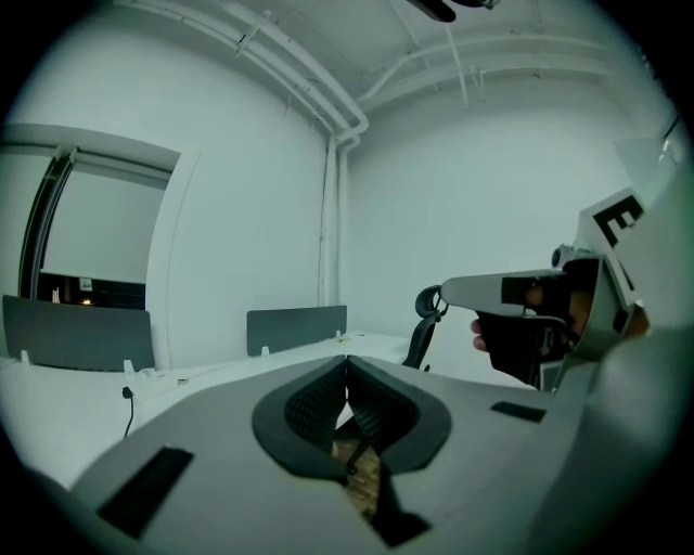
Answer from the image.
So how far away from us is the surface at (359,336) in this picture?
approximately 1.26 metres
Which is the far one, the surface at (262,273) or the surface at (406,253)?
the surface at (406,253)
What's the as-the-crow-flies distance from the surface at (414,222) to the surface at (304,235)?
approximately 0.90 metres
The surface at (414,222) — depth?
approximately 1.27 metres
Is the surface at (362,310) or the surface at (304,235) the nearer one?
the surface at (304,235)
